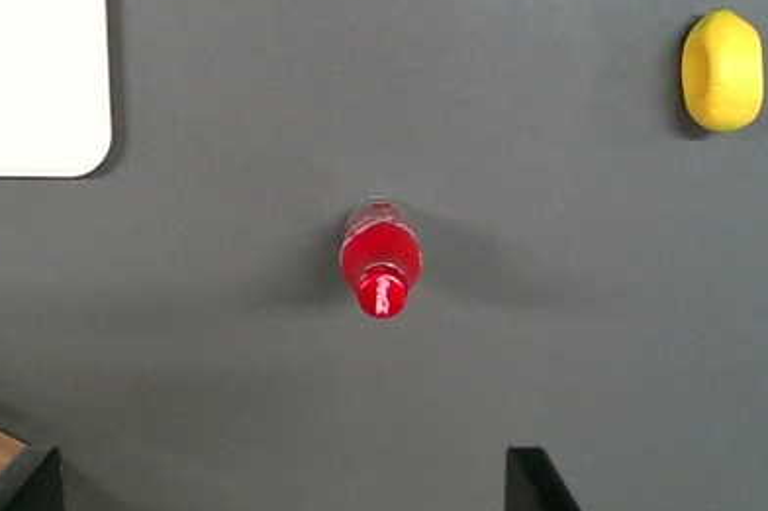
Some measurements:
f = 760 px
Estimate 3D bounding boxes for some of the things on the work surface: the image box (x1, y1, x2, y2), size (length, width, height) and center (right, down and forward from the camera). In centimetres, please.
red bottle: [339, 198, 421, 319], [4.8, 4.1, 18.9], [-0.3, -0.9, 50.2] cm
yellow lemon: [682, 10, 764, 131], [8.1, 4.4, 5.3], [23.6, -13.3, 54.7] cm

